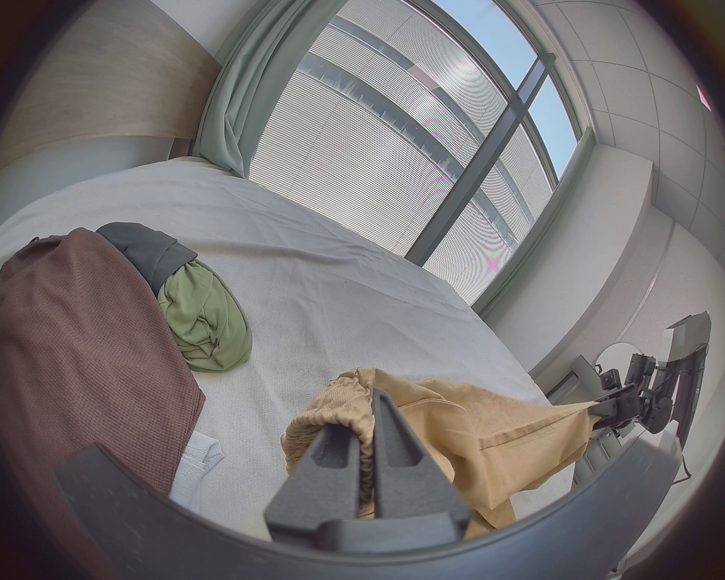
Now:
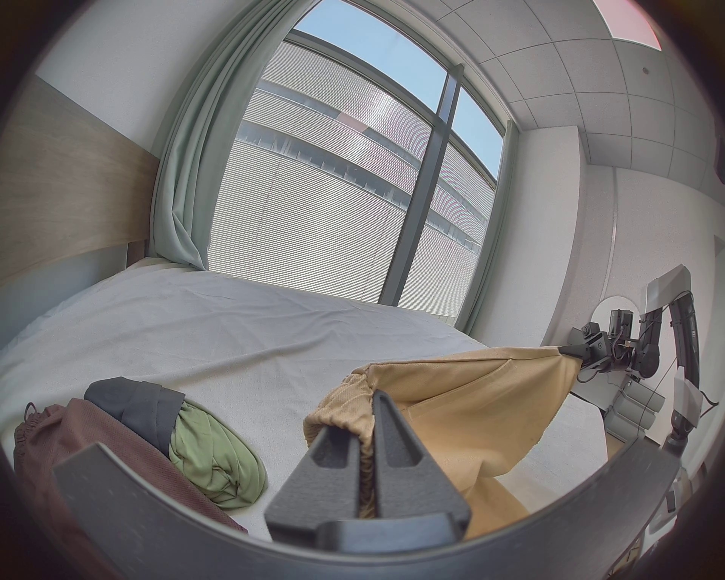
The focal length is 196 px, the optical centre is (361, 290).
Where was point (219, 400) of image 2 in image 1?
[229, 271]
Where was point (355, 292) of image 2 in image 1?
[386, 241]
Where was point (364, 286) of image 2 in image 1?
[395, 240]
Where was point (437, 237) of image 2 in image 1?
[478, 220]
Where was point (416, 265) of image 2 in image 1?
[451, 236]
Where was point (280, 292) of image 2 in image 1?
[312, 218]
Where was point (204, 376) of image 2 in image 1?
[221, 249]
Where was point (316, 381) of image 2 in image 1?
[328, 290]
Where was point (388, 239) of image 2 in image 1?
[431, 201]
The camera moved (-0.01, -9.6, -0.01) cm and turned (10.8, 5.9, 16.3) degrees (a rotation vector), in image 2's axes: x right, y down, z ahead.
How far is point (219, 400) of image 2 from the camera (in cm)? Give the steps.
Same point in image 1: (229, 271)
Lens distortion: too large to triangulate
Estimated depth ~ 25.3 cm
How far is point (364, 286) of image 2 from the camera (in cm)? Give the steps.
Same point in image 1: (395, 240)
Lens distortion: small
With the camera's turn undone = (395, 240) rotated by (-10.8, -5.9, -16.3) degrees = (364, 273)
Parallax in y = 273 - 286 = -13 px
Pixels from centre = 273 - 290 = -17 px
Depth = (focal length * move down - pixels from centre * move ahead) / parallax = (196 * (-9.6) - (-17) * (-0.01)) / (-13) = (-1881.6 - 0.17) / (-13) = -1881.77 / (-13) = 144.8 cm
